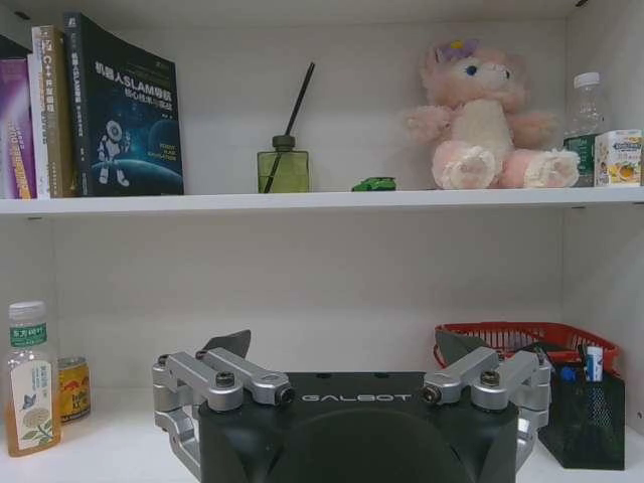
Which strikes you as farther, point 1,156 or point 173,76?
point 173,76

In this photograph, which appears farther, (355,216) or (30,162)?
(355,216)

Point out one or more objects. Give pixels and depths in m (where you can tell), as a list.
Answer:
- black mesh pen holder (587, 424)
- tiny green toy car (374, 185): 0.526 m
- small can (71, 389): 0.610 m

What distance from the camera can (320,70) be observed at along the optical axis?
712mm

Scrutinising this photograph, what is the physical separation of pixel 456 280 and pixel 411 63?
0.402 meters

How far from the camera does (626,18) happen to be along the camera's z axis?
1.853 ft

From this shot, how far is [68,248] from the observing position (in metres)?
0.737

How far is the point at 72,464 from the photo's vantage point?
0.506 metres

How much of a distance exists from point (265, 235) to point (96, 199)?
0.984ft

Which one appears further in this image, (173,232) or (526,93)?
(173,232)

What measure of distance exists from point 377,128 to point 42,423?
0.689 m

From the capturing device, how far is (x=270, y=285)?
737mm

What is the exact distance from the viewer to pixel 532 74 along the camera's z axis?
0.706 m

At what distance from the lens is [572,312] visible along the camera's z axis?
2.310 ft

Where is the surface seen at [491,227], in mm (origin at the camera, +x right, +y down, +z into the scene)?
(310, -37, 726)

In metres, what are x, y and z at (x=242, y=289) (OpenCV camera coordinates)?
(-0.151, 0.077, 0.738)

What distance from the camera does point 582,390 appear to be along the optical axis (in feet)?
1.535

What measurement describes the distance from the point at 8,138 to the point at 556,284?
92.7 centimetres
